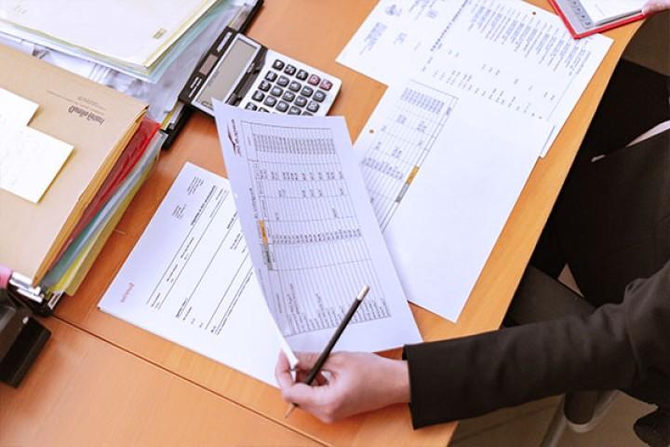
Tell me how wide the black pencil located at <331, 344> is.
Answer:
0.6 centimeters.
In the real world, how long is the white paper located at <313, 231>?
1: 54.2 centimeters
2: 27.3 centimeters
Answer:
2
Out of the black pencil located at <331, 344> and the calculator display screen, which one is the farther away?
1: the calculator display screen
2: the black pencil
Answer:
1
